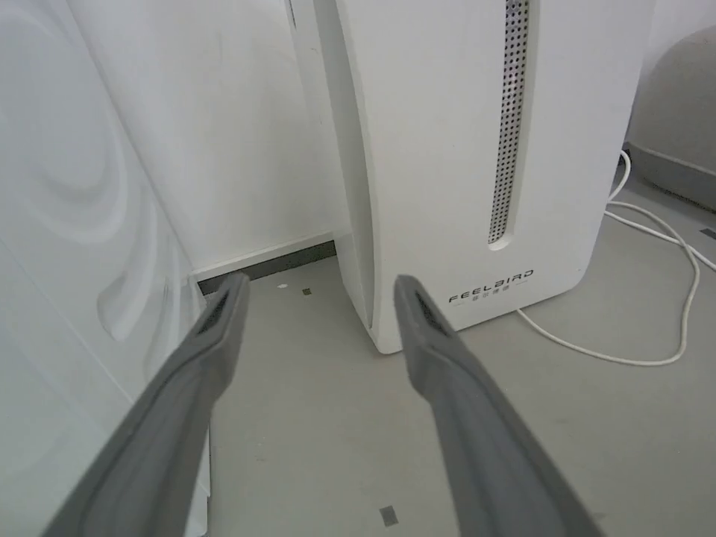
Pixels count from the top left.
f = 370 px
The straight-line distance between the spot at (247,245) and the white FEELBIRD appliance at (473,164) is 53.4 cm.
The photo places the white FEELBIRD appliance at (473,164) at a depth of 44.0 cm.
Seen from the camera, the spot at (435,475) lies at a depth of 48.2 cm.
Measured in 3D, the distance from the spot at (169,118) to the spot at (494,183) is 55.5 cm.
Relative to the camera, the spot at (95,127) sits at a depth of 44.9 cm.
